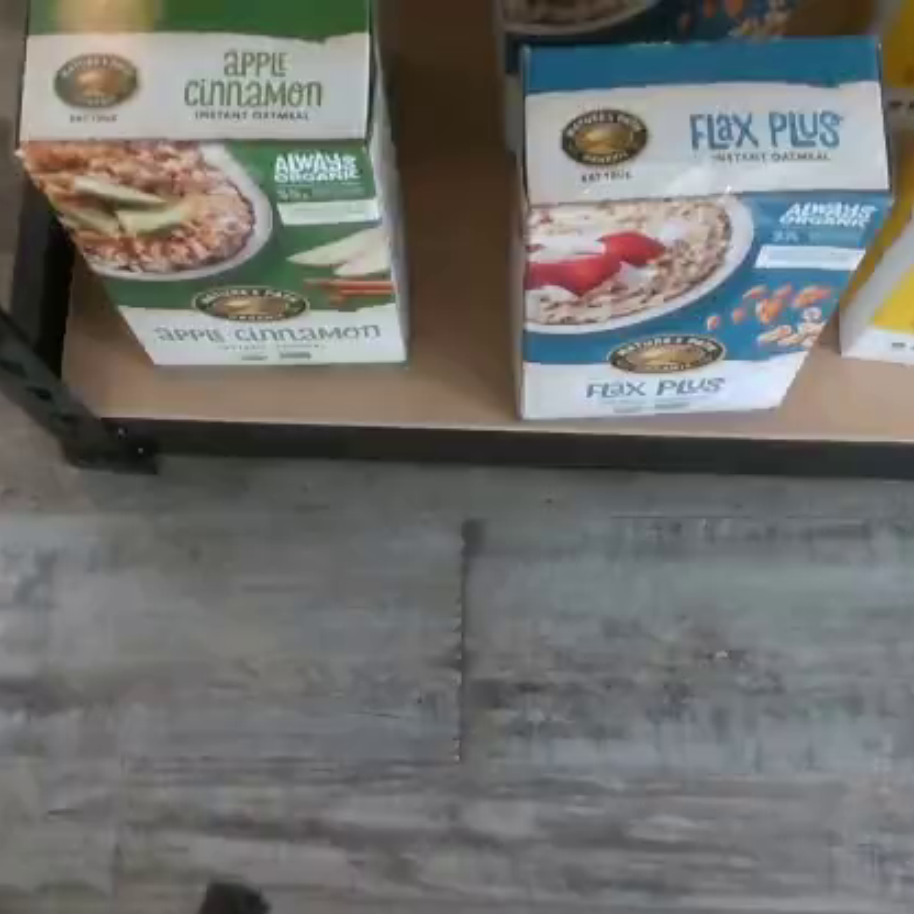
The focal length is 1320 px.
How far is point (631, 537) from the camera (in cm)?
71.4
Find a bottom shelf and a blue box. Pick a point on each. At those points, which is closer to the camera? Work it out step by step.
Bottom shelf: at (458, 394), depth ~ 65.2 cm
Blue box: at (701, 220), depth ~ 46.6 cm
Compare the depths: 46.6 < 65.2
Closer to the camera: blue box
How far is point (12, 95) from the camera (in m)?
0.788
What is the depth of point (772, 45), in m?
0.463
